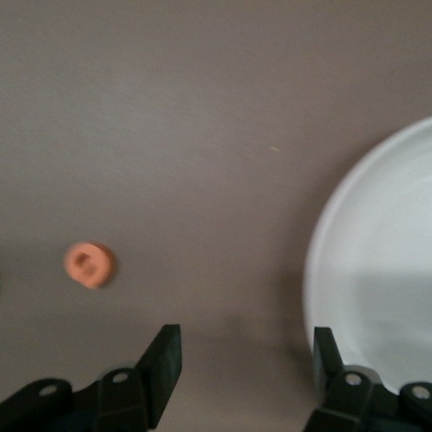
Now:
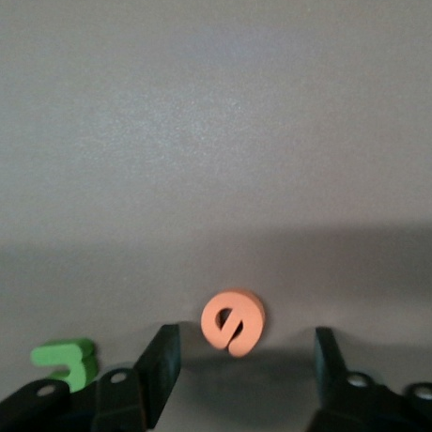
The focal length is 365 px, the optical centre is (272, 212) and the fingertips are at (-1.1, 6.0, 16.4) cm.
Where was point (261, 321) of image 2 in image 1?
[107, 267]
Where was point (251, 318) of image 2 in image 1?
[101, 264]
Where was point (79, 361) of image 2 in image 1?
out of view
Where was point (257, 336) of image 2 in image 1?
[103, 277]
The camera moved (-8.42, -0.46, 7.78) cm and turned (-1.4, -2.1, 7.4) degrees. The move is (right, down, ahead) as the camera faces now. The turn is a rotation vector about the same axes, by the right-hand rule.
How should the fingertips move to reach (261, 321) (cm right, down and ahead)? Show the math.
In image 1: (107, 267)
Lens distortion: small
Without the rotation = (107, 267) rotated by (1.4, 2.1, -7.4) degrees = (131, 277)
Disparity in x = 131 − 261 = -130 px
Pixels from centre = 131 − 272 = -141 px
Depth = (focal length × move right − pixels from centre × move ahead) / disparity = (365 × (-8.42) − (-141) × 7.78) / (-130) = (-3073.3 − (-1096.98)) / (-130) = -1976.32 / (-130) = 15.2 cm
Right of the camera = (x − centre x) × depth / focal length = (261 − 272) × 15.2 / 365 = -0.5 cm
Down from the camera = (y − centre y) × depth / focal length = (321 − 212) × 15.2 / 365 = 4.5 cm
From the fingertips = (right, down, depth) − fingertips = (-0.5, 4.5, 15.2) − (-1.1, 6.0, 16.4) = (0.6, -1.5, -1.2) cm
If I closed now, would that point be between the fingertips? maybe
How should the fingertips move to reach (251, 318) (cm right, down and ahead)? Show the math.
In image 1: (101, 264)
Lens distortion: small
Without the rotation = (101, 264) rotated by (1.4, 2.1, -7.4) degrees = (125, 274)
Disparity in x = 125 − 251 = -126 px
Pixels from centre = 125 − 272 = -147 px
Depth = (focal length × move right − pixels from centre × move ahead) / disparity = (365 × (-8.42) − (-147) × 7.78) / (-126) = (-3073.3 − (-1143.66)) / (-126) = -1929.64 / (-126) = 15.3 cm
Right of the camera = (x − centre x) × depth / focal length = (251 − 272) × 15.3 / 365 = -0.9 cm
Down from the camera = (y − centre y) × depth / focal length = (318 − 212) × 15.3 / 365 = 4.4 cm
From the fingertips = (right, down, depth) − fingertips = (-0.9, 4.4, 15.3) − (-1.1, 6.0, 16.4) = (0.2, -1.6, -1.1) cm
If I closed now, would that point be between the fingertips? maybe
